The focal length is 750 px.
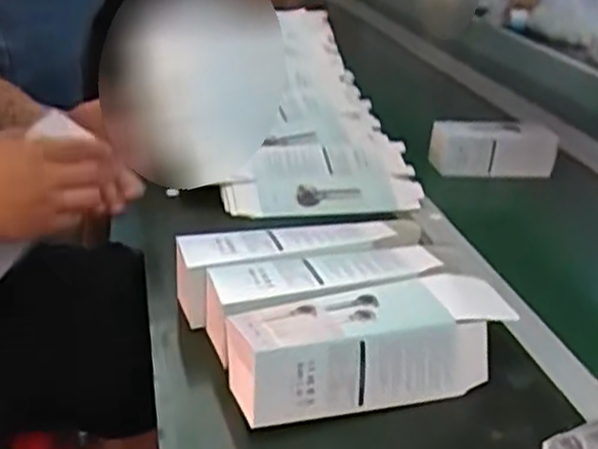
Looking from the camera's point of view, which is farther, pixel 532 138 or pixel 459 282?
pixel 532 138

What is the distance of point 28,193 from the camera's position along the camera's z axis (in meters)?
0.64

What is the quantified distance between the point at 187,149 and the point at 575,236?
584 millimetres

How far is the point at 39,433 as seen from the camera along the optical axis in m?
0.85

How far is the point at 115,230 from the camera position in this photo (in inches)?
38.22

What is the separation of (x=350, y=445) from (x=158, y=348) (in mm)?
193

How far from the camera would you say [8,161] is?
1.969ft

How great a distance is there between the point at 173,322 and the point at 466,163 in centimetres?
57.5

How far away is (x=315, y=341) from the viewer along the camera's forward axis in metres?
0.52

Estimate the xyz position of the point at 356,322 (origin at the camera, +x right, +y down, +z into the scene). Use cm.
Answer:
(4.2, 7.1, 54.4)

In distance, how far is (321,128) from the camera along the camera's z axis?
105.6 cm

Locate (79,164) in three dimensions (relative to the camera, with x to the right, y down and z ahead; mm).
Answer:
(-208, -57, 721)

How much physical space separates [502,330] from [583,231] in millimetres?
586

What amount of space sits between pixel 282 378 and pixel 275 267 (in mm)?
130

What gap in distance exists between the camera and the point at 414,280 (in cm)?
59.2

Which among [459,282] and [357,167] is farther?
[357,167]

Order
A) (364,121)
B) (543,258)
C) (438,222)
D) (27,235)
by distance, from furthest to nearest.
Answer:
(543,258)
(364,121)
(438,222)
(27,235)

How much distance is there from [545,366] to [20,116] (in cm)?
74.3

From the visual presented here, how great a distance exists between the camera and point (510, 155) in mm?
1079

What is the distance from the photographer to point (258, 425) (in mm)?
518

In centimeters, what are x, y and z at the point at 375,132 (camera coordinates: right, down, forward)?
(10.4, -12.5, 102.5)

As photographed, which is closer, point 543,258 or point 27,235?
point 27,235

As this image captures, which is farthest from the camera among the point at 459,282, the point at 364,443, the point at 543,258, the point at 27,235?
the point at 543,258
